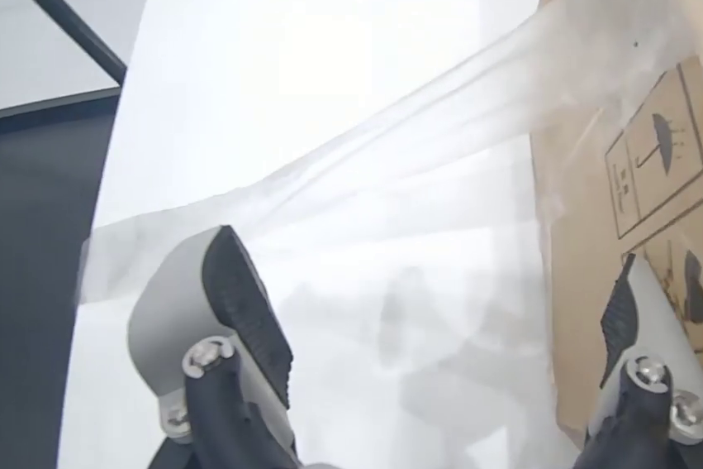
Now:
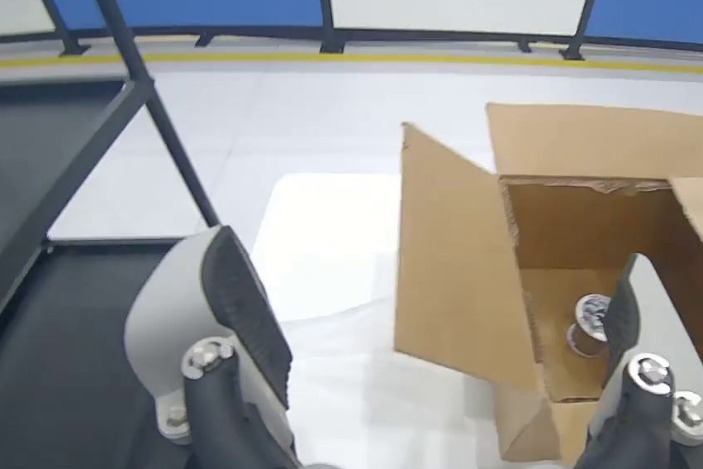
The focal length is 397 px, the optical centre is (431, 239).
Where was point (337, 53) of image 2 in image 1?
out of view
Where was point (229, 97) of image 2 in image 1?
out of view
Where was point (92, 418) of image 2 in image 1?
[27, 350]
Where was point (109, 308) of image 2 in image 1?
[18, 205]
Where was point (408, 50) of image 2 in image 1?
out of view
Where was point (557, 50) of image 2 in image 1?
out of view
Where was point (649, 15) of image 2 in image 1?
out of view
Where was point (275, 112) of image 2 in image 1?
out of view
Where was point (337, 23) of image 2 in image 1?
out of view
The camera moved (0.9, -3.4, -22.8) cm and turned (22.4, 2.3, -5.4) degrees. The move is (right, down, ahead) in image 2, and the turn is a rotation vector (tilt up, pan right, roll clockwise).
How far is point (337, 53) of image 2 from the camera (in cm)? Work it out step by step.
Same point in image 1: out of view, so can't triangulate
Estimated depth ≈ 235.4 cm
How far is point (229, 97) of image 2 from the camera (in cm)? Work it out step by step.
Same point in image 1: out of view, so can't triangulate
Estimated depth ≈ 194.5 cm
